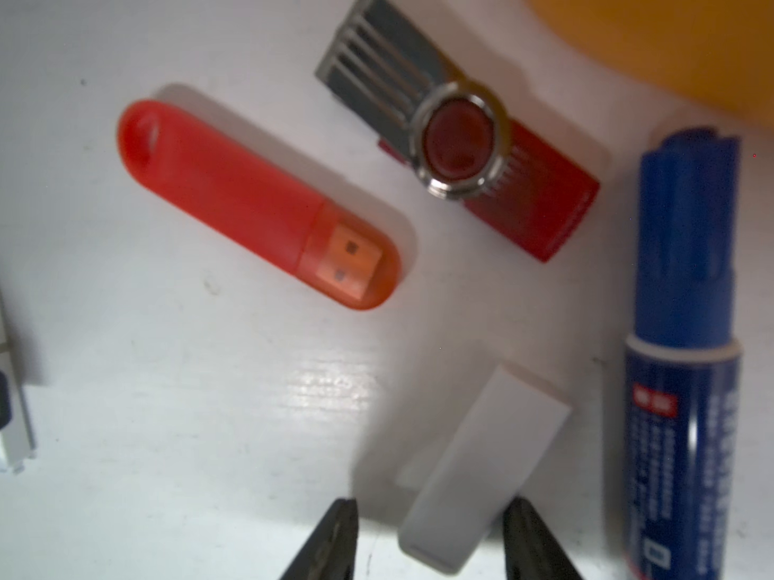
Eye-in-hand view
The red drive seen at (x=442, y=124) is located 8.9 cm from the end effector's fingertips.
The gripper-frame move from the fingertips to the blue marker is 4.9 cm right, 5.1 cm up and 0.6 cm back.
